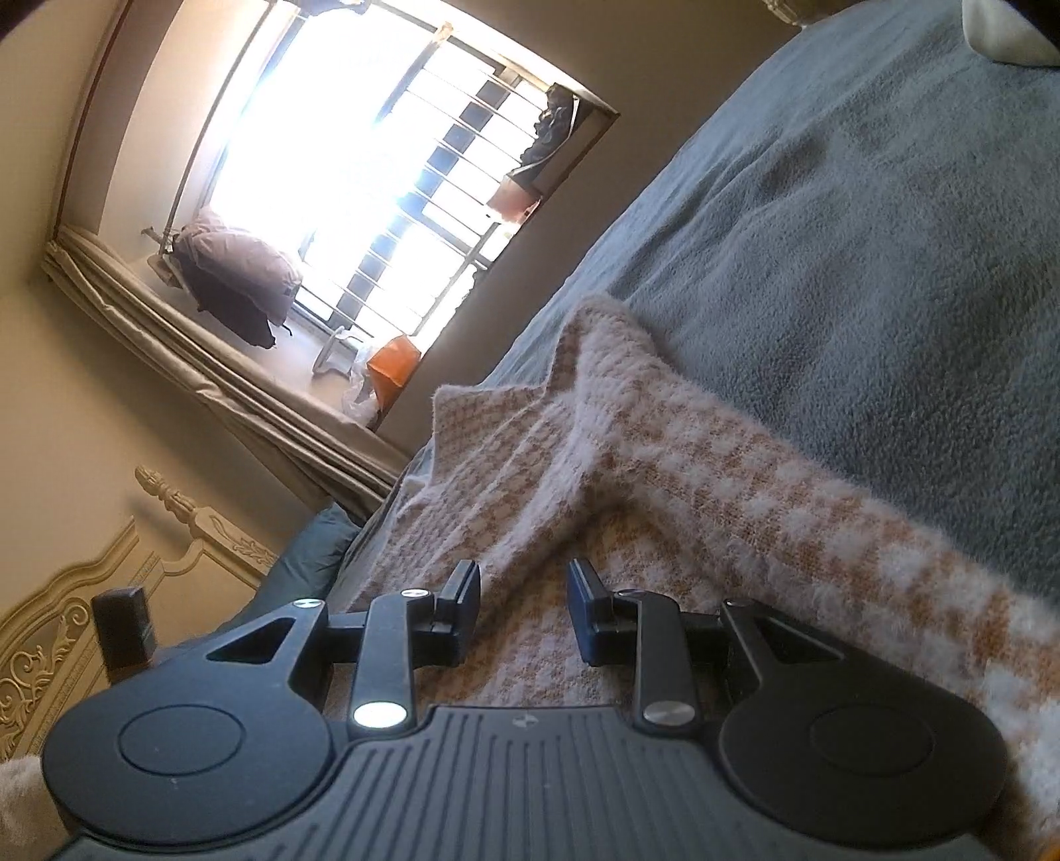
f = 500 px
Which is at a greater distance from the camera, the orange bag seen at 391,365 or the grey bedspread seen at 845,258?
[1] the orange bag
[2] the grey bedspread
[1]
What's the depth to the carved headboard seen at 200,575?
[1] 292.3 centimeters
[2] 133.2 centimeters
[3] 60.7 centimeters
[2]
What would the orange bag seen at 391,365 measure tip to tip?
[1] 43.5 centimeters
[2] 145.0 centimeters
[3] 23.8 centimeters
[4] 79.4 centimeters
[3]
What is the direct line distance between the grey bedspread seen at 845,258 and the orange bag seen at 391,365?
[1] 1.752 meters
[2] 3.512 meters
[1]
